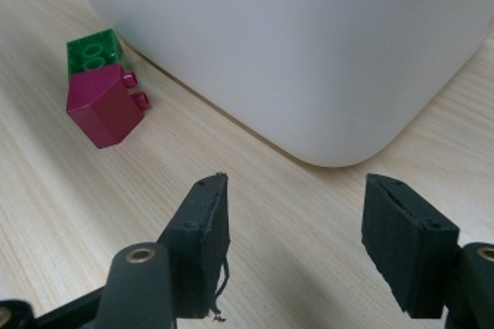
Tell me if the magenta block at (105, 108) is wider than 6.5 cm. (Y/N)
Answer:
N
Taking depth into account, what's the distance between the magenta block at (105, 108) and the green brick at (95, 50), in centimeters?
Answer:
around 6.6 cm
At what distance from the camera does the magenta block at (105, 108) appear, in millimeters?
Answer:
around 174 mm
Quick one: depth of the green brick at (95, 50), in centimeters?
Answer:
around 21.2 cm
